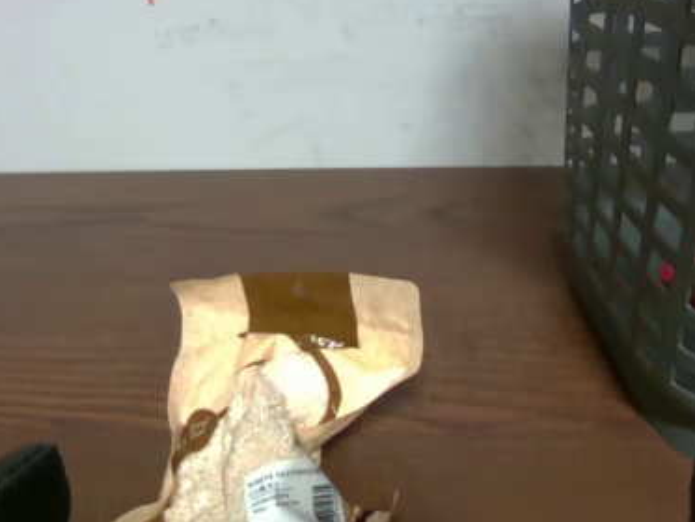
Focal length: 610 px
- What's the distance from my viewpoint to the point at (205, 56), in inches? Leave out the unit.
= 22.6
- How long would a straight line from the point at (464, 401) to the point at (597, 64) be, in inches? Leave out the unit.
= 8.2
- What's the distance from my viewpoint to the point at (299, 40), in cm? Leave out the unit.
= 56.3
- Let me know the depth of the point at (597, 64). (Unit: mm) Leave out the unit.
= 348
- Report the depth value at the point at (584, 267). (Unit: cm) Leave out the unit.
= 39.3
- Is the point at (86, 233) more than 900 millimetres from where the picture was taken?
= no
